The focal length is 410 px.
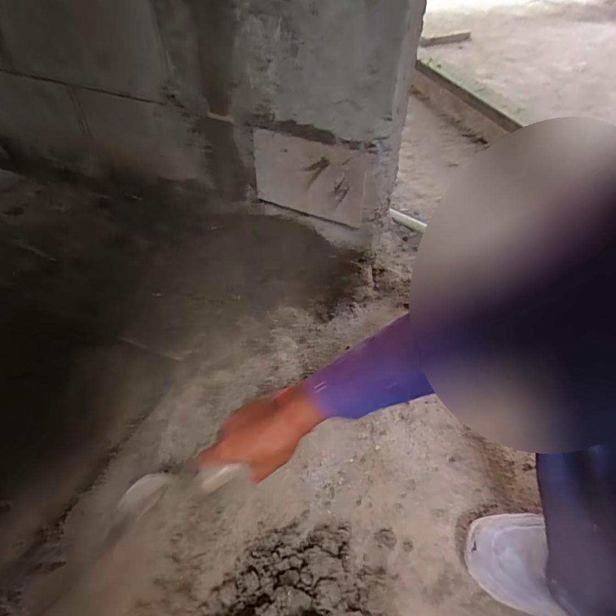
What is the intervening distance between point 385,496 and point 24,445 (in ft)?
1.74

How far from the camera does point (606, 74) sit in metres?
1.52

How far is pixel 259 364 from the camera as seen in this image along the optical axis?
0.69 m

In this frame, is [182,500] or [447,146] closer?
[182,500]

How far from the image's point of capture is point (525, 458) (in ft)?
1.88

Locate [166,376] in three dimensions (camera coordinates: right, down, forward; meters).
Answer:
(-0.231, 0.112, 0.678)

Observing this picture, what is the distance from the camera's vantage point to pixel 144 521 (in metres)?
0.53

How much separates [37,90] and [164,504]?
99.3 centimetres

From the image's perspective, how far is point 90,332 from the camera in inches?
29.53

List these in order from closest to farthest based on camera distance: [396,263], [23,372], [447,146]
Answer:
[23,372] → [396,263] → [447,146]

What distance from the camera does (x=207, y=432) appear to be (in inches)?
23.80

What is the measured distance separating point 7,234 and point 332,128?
746 millimetres

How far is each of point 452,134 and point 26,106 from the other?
1159 millimetres

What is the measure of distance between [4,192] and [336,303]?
33.98 inches

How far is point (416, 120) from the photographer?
122.6 centimetres

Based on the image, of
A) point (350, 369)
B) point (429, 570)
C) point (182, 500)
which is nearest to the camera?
point (350, 369)

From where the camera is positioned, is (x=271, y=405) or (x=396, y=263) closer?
(x=271, y=405)

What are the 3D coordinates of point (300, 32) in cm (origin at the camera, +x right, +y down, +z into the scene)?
(-1.1, -38.5, 57.8)

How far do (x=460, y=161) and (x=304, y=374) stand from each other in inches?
33.70

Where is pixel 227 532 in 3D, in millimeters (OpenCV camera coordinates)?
(-101, 281, 518)

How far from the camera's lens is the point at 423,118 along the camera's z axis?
1238 mm

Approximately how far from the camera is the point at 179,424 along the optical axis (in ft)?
2.00
